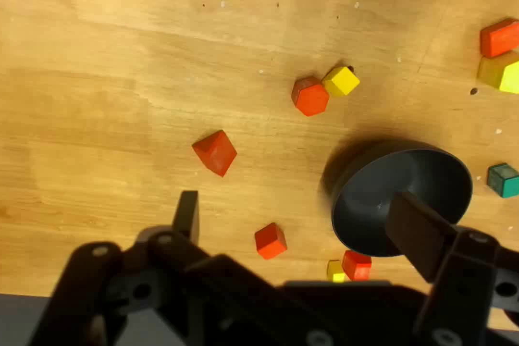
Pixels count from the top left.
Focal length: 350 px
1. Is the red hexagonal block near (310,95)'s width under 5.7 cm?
Yep.
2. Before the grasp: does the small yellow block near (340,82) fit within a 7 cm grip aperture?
Yep.
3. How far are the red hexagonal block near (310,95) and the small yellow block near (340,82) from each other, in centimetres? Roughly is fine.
About 4 cm.
